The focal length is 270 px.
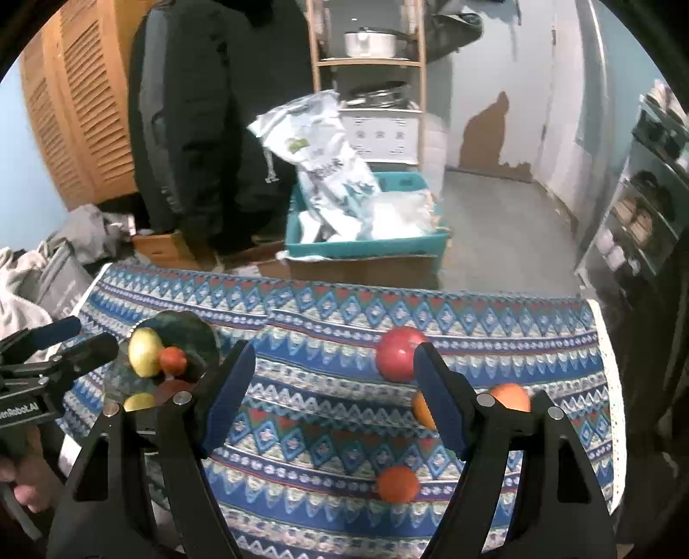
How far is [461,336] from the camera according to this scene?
351mm

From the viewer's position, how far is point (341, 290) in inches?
16.07

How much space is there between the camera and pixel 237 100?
0.475m

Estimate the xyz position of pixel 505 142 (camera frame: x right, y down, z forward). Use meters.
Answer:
(1.061, -0.842, 1.226)

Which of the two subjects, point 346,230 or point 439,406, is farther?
point 346,230

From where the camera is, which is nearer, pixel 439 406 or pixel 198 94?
pixel 439 406

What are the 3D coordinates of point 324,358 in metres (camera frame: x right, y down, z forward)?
(-0.012, 0.109, 0.349)

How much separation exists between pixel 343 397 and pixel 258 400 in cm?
10.8

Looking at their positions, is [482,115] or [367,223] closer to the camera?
[367,223]

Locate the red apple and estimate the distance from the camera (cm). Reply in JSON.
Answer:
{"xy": [394, 353], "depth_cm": 29.6}

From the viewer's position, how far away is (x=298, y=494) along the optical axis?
22.8 cm

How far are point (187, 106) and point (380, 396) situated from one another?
2.165 ft

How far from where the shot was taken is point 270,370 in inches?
12.87

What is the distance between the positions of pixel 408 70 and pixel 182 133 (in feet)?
2.597

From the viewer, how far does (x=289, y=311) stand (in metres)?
0.381

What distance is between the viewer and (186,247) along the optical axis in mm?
870

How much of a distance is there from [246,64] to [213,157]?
0.241 m

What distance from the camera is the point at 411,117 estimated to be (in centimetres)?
58.7
